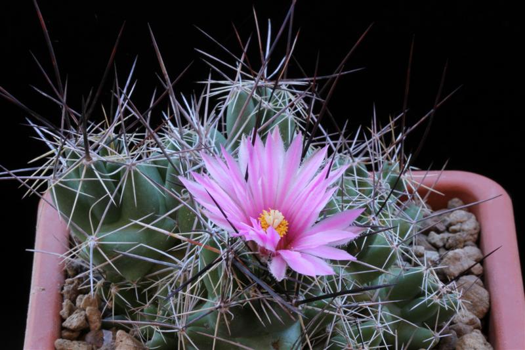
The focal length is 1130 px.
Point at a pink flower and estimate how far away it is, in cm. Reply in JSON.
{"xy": [277, 204], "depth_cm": 25.2}
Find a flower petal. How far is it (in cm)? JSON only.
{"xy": [321, 239], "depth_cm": 23.9}
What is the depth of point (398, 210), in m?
0.323
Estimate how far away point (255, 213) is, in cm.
24.9
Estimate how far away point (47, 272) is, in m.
0.337
